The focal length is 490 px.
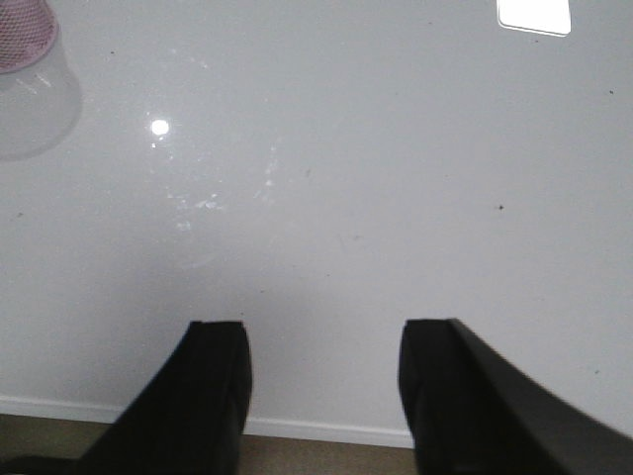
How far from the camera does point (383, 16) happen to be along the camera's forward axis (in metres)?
0.432

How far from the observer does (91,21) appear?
39.7cm

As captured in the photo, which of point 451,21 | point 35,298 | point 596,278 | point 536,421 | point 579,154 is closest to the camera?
point 536,421

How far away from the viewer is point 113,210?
342 millimetres

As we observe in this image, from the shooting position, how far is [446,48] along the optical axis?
42.7cm

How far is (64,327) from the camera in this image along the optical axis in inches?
12.24

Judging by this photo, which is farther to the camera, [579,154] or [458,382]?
[579,154]

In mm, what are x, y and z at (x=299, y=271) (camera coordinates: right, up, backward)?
(-10, -32, -340)

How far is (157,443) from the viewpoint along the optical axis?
0.074 meters

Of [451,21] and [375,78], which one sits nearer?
[375,78]

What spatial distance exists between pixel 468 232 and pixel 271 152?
16.0cm

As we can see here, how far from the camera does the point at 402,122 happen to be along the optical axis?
39.4 cm

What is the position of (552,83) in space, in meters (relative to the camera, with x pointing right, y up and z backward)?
(0.207, 0.123, -0.425)

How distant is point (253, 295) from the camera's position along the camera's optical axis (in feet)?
1.085

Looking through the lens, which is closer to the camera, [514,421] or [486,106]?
[514,421]

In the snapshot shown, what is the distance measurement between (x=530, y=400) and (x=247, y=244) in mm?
277

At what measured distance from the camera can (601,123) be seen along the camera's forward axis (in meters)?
0.416

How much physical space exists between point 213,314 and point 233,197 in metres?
0.086

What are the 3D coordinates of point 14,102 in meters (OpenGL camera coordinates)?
(-0.221, 0.091, -0.363)

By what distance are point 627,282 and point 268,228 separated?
269 millimetres

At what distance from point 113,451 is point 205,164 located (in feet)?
0.999

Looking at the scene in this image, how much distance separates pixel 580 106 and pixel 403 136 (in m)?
0.162

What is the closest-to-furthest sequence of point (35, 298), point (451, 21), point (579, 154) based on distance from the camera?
point (35, 298)
point (579, 154)
point (451, 21)
